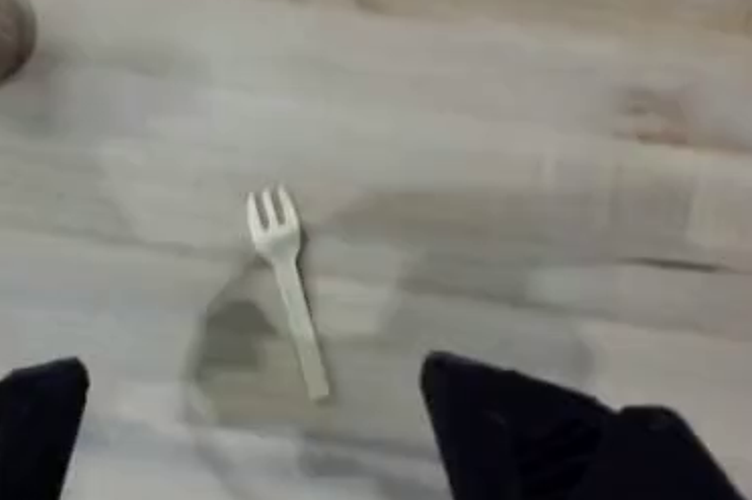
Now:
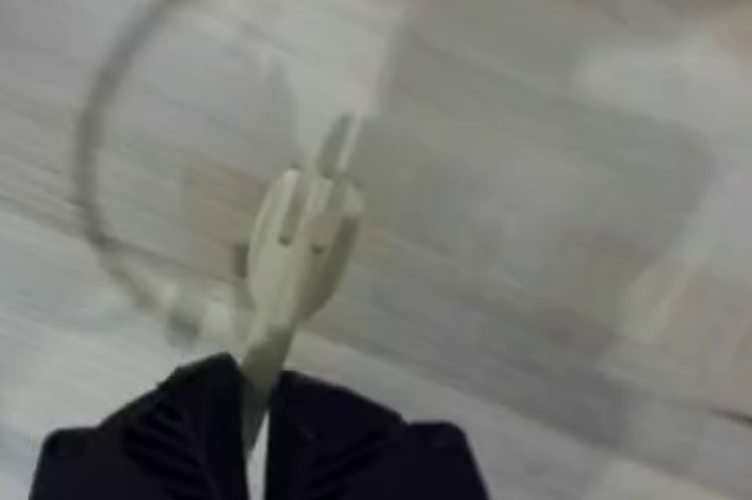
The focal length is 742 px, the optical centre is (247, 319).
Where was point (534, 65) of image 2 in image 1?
[396, 57]
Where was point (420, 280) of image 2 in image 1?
[370, 217]
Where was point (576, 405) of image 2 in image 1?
[514, 284]
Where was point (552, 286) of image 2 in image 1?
[462, 198]
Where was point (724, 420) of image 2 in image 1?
[626, 267]
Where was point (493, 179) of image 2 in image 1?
[396, 134]
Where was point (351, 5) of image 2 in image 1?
[273, 51]
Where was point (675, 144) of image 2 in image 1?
[504, 82]
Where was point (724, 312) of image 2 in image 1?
[588, 186]
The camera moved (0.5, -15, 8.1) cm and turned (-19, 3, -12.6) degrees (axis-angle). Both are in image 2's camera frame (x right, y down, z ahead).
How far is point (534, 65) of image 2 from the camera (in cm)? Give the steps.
In image 1: (396, 57)
Lens distortion: small
Corrected for the turn = (396, 57) rotated by (19, -3, 12.6) degrees = (473, -216)
Disparity in y = -216 - 65 = -281 px
Pixels from centre = -216 - 319 = -535 px
Depth = (focal length * move down - pixels from centre * move ahead) / disparity = (742 * (-15) - (-535) * 8.1) / (-281) = (-11130 - (-4333.5)) / (-281) = -6796.5 / (-281) = 24.2 cm
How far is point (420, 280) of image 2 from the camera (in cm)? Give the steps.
In image 1: (370, 217)
Lens distortion: small
Corrected for the turn = (370, 217) rotated by (19, -3, 12.6) degrees = (391, -22)
Disparity in y = -22 - 280 = -302 px
Pixels from centre = -22 - 319 = -341 px
Depth = (focal length * move down - pixels from centre * move ahead) / disparity = (742 * (-15) - (-341) * 8.1) / (-302) = (-11130 - (-2762.1)) / (-302) = -8367.9 / (-302) = 27.7 cm
